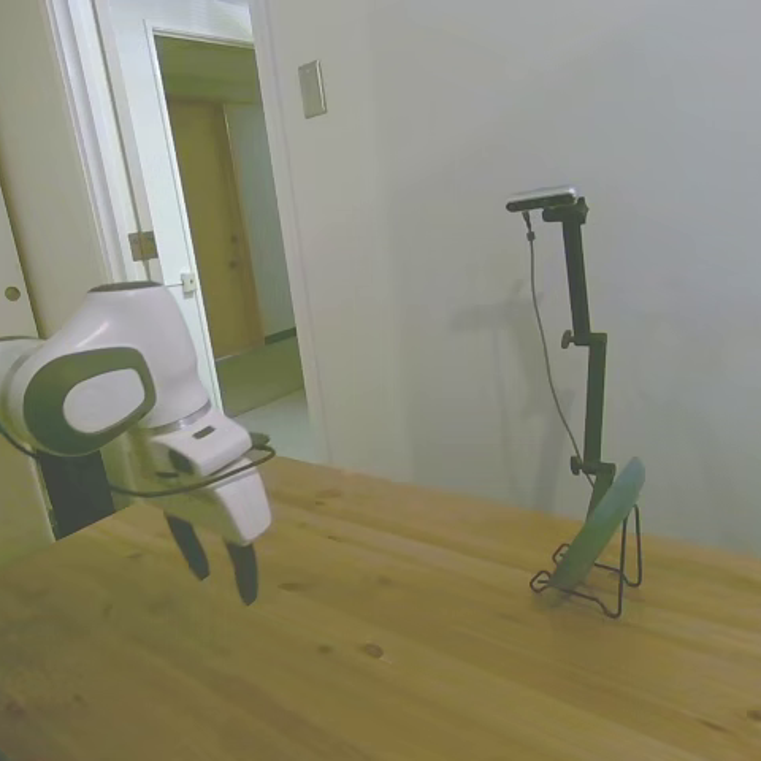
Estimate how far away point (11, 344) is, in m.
0.587
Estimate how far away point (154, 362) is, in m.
0.570
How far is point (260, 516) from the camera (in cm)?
60.3
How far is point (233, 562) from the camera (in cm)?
64.3
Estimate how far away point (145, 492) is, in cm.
71.0
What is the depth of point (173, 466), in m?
0.594
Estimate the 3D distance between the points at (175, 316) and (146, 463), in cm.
14.9
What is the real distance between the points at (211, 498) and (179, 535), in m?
0.129
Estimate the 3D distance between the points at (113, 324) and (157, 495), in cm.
22.6
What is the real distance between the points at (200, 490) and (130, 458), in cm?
12.7
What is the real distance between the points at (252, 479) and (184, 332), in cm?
15.5
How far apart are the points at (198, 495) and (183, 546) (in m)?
0.127
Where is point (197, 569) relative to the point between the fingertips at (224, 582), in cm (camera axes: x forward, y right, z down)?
2.0, -3.5, -0.8
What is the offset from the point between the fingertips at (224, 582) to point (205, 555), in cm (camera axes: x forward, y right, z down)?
2.6, -2.7, -2.3
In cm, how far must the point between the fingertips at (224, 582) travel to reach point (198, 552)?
4.8
